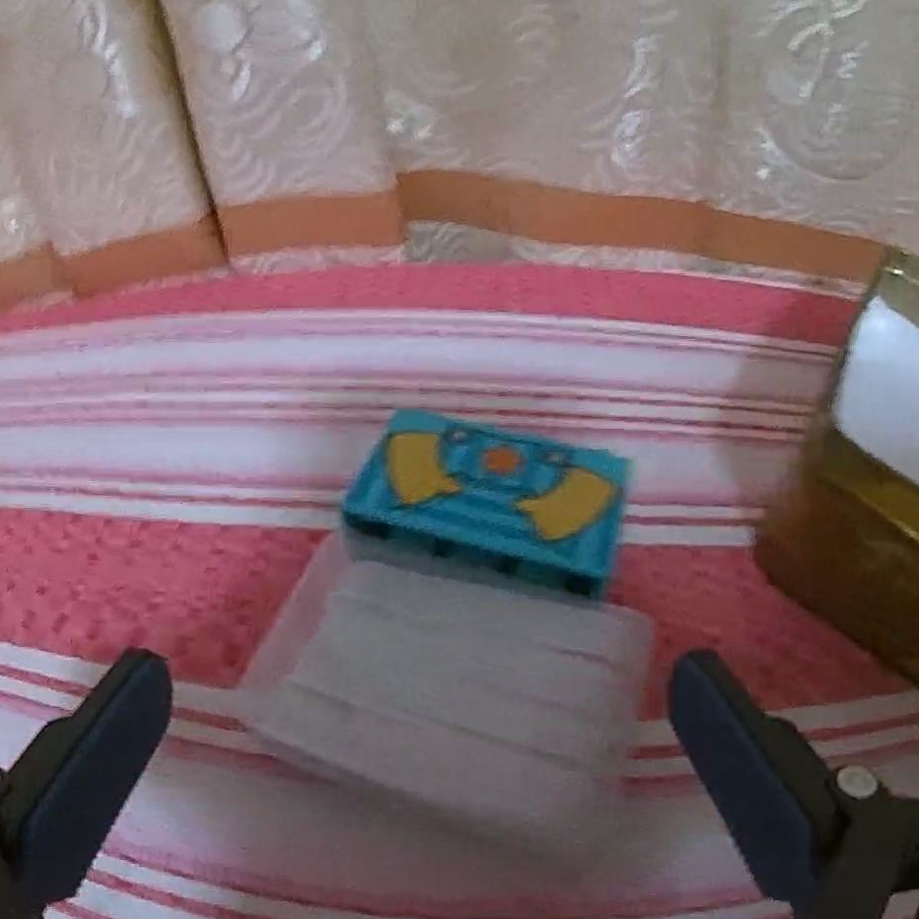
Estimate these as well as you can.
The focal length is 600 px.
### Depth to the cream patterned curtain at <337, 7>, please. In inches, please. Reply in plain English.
About 7.4 inches.

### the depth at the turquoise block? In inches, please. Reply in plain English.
Estimated at 5.5 inches.

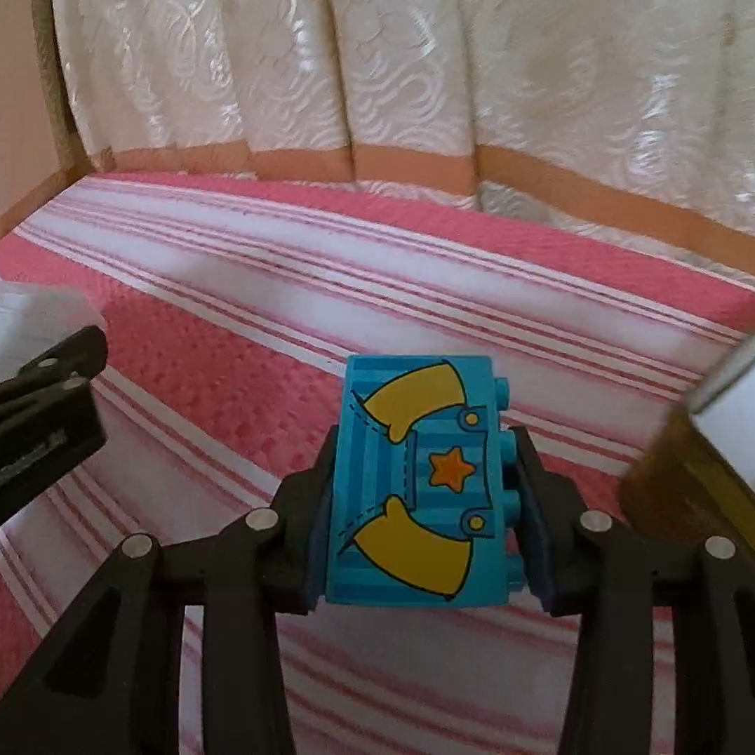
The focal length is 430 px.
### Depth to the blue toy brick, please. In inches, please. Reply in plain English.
About 3.5 inches.

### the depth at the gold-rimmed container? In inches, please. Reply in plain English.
Estimated at 4.5 inches.

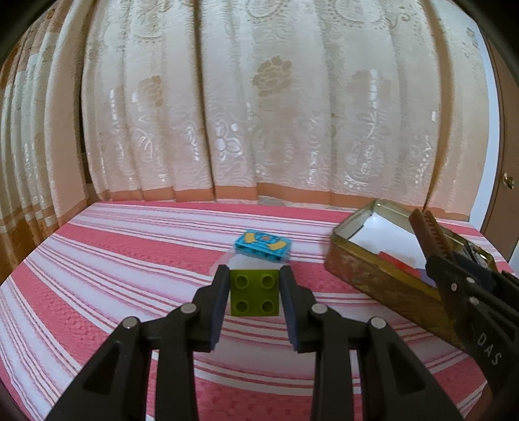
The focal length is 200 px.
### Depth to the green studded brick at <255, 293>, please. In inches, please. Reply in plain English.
About 4.6 inches.

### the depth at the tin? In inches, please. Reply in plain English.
Estimated at 7.3 inches.

